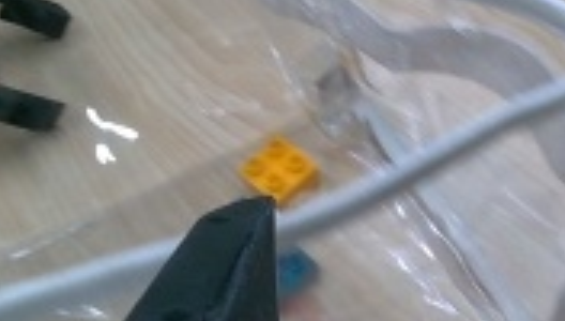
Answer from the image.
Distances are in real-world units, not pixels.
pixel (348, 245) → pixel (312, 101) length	3.9 inches
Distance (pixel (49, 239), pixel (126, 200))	1.8 inches
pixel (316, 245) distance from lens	14.7 inches
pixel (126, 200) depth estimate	16.2 inches
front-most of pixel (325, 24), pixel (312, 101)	pixel (325, 24)
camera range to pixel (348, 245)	14.6 inches
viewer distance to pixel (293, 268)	14.3 inches
